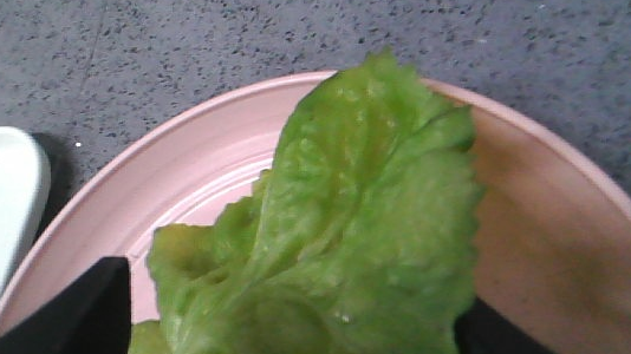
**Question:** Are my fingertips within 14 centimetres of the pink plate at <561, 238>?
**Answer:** yes

